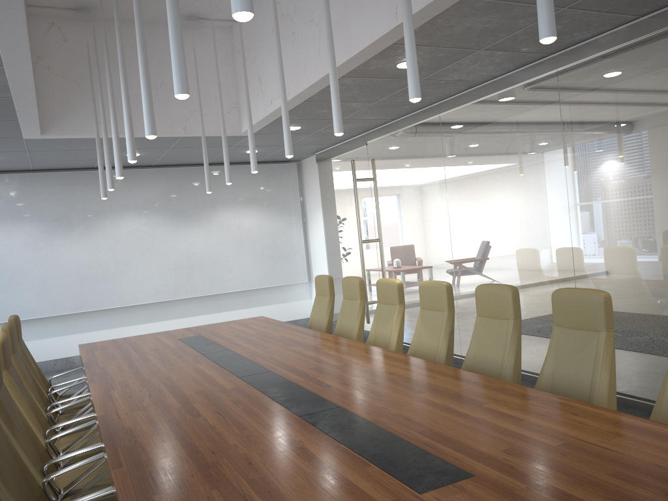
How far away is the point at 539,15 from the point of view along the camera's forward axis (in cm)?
242

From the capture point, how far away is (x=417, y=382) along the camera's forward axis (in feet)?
12.4

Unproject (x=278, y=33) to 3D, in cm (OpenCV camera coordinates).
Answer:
(-49, -191, 509)

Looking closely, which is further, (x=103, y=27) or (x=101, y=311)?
(x=101, y=311)

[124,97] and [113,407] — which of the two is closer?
[113,407]

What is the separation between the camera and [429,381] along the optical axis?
377cm

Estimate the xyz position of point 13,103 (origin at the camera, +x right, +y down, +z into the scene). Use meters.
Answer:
(-3.17, -1.45, 5.72)

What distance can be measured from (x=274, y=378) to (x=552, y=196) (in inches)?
142

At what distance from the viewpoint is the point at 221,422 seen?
10.9 feet

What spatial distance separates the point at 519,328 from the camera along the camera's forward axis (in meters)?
4.27

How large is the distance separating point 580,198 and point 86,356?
5.29 meters

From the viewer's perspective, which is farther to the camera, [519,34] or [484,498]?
[519,34]

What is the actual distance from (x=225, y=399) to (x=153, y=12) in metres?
5.71

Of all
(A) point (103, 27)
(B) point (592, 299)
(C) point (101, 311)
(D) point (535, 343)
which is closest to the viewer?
(B) point (592, 299)

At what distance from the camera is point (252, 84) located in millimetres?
7738

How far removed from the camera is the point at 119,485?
2.56 metres

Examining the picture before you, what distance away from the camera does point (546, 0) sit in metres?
2.40

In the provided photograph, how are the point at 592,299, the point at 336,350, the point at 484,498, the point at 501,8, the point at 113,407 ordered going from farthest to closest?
the point at 336,350 → the point at 501,8 → the point at 113,407 → the point at 592,299 → the point at 484,498

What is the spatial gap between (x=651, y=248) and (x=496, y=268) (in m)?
2.05

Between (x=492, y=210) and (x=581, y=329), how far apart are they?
11.2ft

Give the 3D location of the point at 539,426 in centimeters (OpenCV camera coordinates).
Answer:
(99, 85, 277)

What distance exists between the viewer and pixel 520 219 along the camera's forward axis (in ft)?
21.5

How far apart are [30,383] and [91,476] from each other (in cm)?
167
